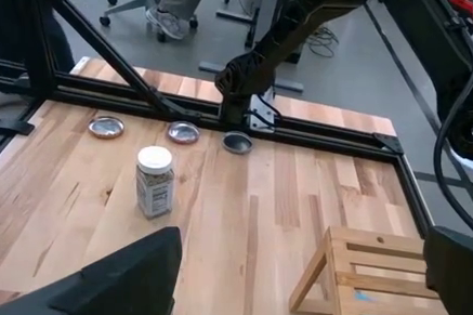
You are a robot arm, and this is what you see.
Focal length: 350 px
How far is it, along the gripper's heading, from the fingertips to the white-capped jar in inches? Round it.
roughly 14 inches

Which way should I jog the tool to line it up with the white-capped jar, left or right?
left

